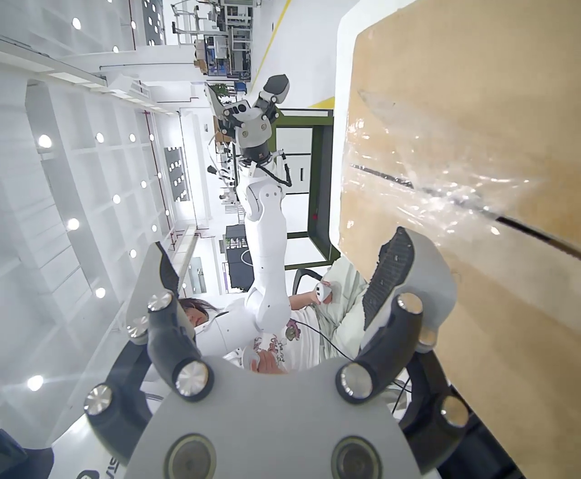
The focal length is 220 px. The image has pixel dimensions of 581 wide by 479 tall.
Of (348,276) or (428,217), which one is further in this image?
(348,276)

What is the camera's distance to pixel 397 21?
0.14m

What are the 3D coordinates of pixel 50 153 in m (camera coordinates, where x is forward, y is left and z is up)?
(4.088, 4.762, 1.599)

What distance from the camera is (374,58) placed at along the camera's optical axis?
166 millimetres

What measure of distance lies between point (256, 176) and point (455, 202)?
35.6 cm

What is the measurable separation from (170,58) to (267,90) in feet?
21.33

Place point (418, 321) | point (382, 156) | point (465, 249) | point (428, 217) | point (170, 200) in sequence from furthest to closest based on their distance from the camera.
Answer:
point (170, 200) → point (382, 156) → point (428, 217) → point (465, 249) → point (418, 321)

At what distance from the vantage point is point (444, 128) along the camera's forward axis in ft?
0.40

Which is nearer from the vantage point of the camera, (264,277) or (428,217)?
(428,217)

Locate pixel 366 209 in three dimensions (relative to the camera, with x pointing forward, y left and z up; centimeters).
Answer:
(21.8, -8.5, 2.2)

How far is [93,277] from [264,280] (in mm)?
6163

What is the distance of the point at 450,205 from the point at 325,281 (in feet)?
2.36

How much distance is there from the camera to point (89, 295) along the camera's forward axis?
4.52 m

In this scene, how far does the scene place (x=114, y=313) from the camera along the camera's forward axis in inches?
193.48

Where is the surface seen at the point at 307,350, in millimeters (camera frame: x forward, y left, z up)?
(802, -92, -451)

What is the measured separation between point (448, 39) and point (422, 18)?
1.13 inches

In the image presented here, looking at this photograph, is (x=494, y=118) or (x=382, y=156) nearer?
(x=494, y=118)

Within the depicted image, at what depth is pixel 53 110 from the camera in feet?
13.14

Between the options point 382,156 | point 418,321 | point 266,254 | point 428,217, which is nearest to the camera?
point 418,321

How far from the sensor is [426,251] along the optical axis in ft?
0.25

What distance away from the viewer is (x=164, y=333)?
0.228 feet

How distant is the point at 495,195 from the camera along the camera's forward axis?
0.10 metres

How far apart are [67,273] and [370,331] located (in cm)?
613.7
